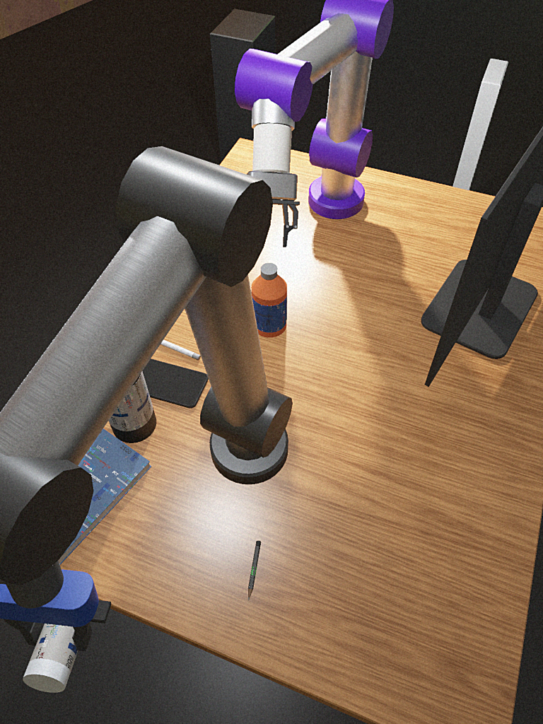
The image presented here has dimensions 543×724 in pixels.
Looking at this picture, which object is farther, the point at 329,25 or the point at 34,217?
the point at 34,217

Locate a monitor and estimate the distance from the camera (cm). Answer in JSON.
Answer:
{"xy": [491, 271], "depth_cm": 104.7}

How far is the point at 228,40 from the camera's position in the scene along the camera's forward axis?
2474 mm

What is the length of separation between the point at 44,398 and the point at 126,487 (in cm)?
52.5

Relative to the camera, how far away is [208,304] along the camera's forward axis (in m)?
0.612

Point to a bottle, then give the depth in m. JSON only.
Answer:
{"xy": [270, 301], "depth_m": 1.079}

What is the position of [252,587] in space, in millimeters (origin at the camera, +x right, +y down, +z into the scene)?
(-28, 323, 873)

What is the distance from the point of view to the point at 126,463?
0.981 metres

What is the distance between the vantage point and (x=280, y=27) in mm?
3868

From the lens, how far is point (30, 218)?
9.098ft

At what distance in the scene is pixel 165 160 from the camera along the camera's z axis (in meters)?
0.529

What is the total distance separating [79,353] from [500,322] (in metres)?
0.907

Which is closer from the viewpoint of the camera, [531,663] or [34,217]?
[531,663]

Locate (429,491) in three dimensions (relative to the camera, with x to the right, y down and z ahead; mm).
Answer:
(251, 206, 967)

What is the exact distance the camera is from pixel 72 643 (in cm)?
62.7

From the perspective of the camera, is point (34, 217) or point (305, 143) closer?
point (34, 217)

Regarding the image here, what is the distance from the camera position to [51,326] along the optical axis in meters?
2.383

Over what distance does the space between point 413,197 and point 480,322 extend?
0.396 meters

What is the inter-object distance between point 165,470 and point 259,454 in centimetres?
18.9
